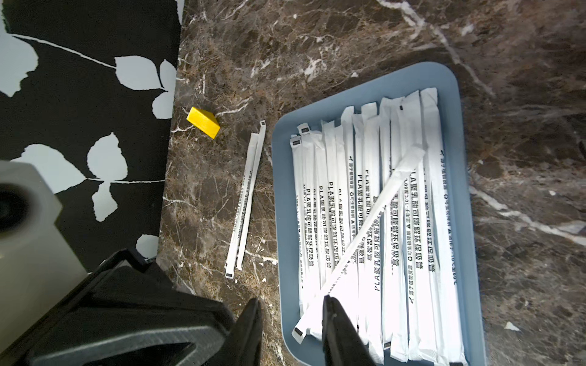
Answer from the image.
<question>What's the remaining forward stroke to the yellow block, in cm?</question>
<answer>33.6 cm forward.</answer>
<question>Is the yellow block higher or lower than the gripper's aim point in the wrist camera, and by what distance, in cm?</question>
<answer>Estimate: 2.4 cm up.</answer>
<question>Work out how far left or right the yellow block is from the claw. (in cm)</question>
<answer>Probably 16.8 cm to the left.</answer>
